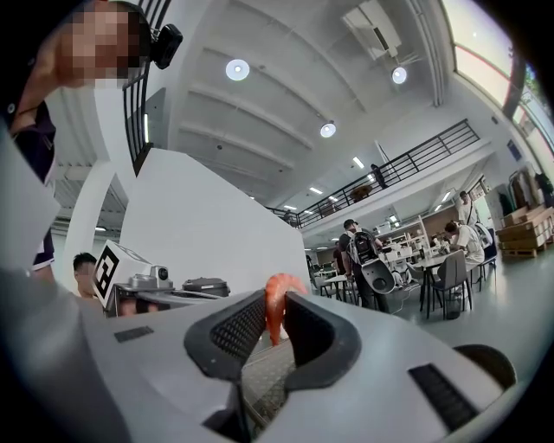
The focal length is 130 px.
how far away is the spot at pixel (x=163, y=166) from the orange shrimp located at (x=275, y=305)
They're about 2.45 meters apart.
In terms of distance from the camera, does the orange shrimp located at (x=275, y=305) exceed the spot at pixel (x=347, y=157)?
no
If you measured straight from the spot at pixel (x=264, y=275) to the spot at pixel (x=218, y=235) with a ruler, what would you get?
It's about 1.03 meters.
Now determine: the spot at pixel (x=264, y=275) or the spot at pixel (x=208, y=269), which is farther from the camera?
The spot at pixel (x=264, y=275), I'd say.
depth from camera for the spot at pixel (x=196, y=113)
The spot at pixel (x=196, y=113) sits about 2.70 meters away.
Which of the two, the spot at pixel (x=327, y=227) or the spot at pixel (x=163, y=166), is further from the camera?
The more distant is the spot at pixel (x=327, y=227).
